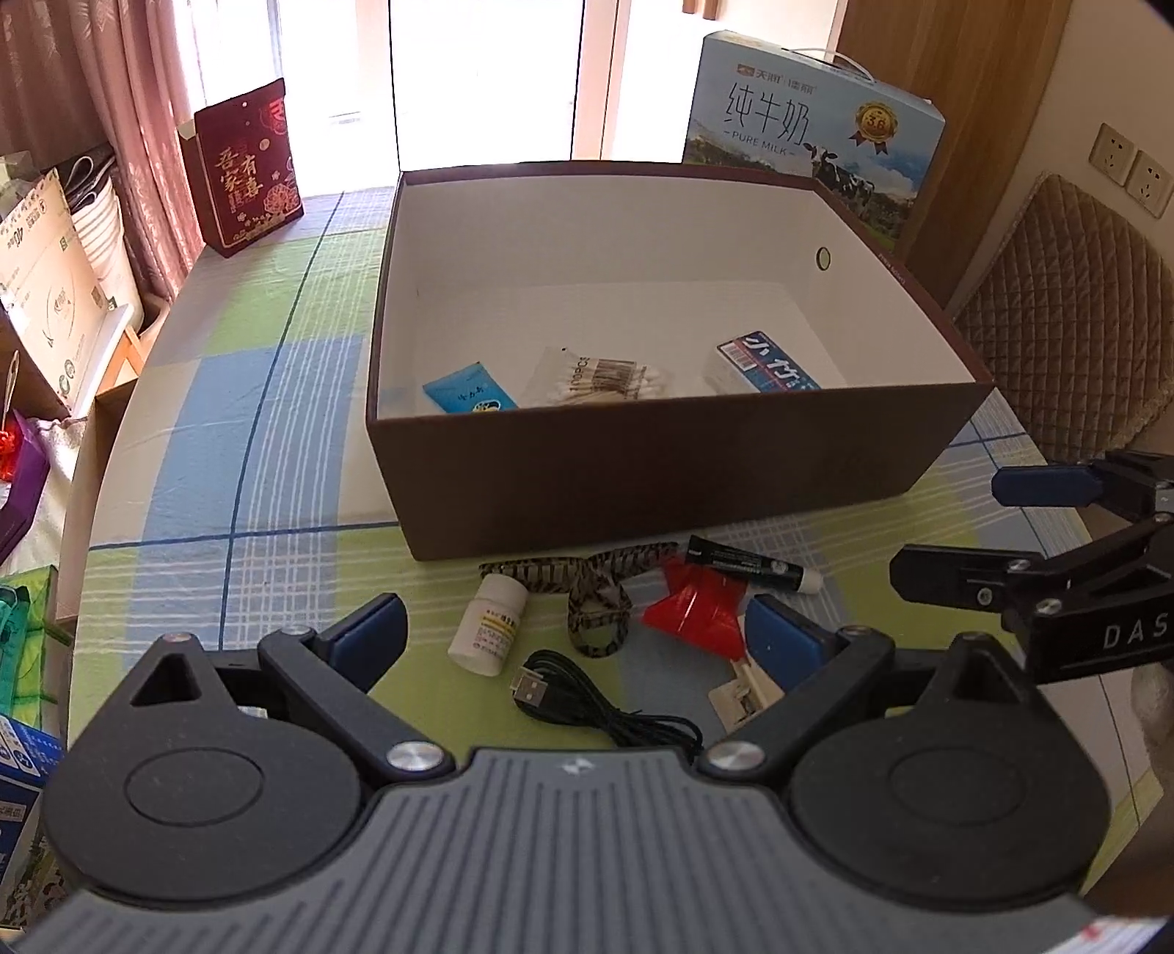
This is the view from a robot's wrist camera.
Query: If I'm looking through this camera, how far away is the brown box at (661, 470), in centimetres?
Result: 25.2
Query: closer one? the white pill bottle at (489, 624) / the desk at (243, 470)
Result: white pill bottle
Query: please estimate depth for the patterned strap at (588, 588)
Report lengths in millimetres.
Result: 286
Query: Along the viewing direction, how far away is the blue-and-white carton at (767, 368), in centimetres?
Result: 35.9
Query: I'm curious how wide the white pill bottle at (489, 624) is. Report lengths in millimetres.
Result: 27
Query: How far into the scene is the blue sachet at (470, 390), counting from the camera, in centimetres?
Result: 35.6
